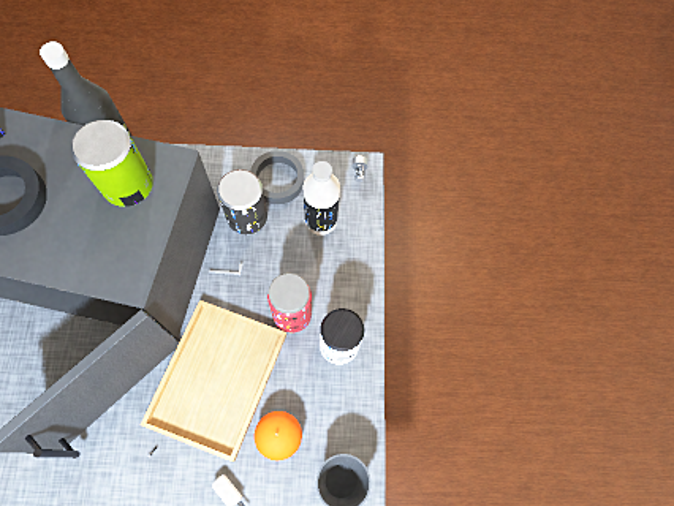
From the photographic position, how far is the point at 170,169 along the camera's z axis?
805mm

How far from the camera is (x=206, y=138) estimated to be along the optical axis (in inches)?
68.92

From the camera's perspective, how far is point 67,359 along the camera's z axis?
884mm

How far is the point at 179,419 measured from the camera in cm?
85.3

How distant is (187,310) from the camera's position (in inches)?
36.31

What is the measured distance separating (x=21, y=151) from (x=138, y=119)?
101.5cm

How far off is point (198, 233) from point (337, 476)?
0.453 metres

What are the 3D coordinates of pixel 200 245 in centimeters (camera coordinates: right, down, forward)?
(-23.4, -1.1, 91.9)

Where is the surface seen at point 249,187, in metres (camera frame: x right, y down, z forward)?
(-0.145, -0.107, 0.890)

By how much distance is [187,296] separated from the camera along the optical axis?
90.7 cm

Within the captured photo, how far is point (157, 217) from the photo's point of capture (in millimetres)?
776

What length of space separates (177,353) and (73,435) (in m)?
0.197

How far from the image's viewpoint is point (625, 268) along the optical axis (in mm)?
1644

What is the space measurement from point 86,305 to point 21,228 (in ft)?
0.655
